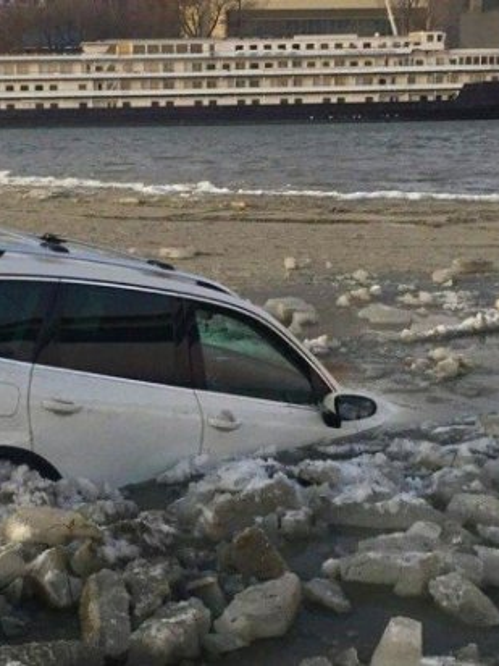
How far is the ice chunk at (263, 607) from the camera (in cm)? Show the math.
Endpoints: (214, 628), (302, 596)
Physical size ≈ 35.9 cm
Apparent size = sqrt((302 - 214)^2 + (628 - 596)^2) = 94 px
Focal length ≈ 1240 px
Distance = focal length * physical size / apparent size = 1240 * 35.9 / 94 = 473.6 cm
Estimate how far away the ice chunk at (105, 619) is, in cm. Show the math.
Endpoints: (102, 569), (108, 657)
Physical size ≈ 32.3 cm
Apparent size = sqrt((108 - 102)^2 + (657 - 569)^2) = 88 px
Distance = focal length * physical size / apparent size = 1240 * 32.3 / 88 = 455.1 cm
